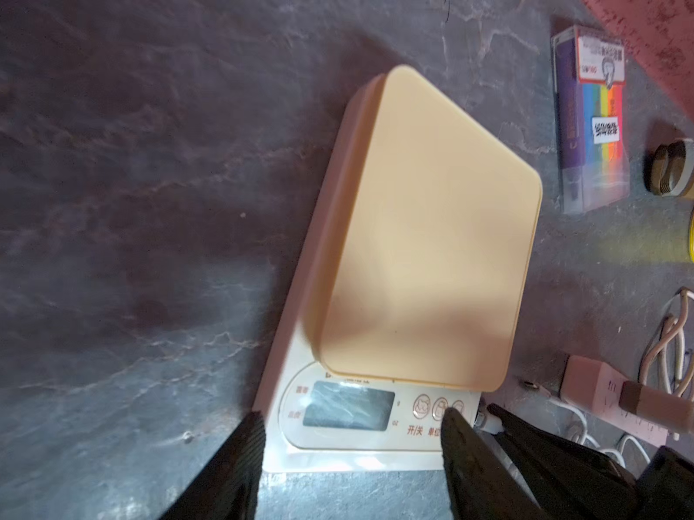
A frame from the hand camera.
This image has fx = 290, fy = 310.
Euclidean distance, fingertips → the power strip in mm? Just the number.
Answer:
267
